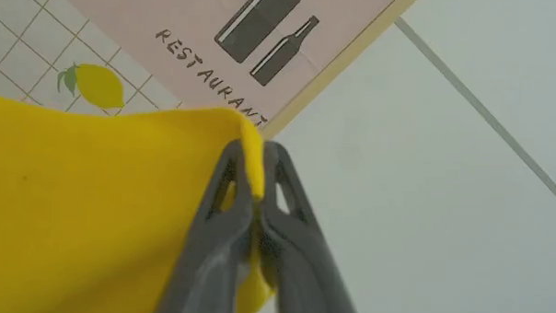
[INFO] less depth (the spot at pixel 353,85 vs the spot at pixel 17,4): the spot at pixel 17,4
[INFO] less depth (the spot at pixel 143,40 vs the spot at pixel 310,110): the spot at pixel 143,40
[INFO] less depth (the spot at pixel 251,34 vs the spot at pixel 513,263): the spot at pixel 251,34
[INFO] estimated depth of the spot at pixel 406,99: 74 centimeters
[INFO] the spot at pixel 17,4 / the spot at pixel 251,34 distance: 28 centimeters
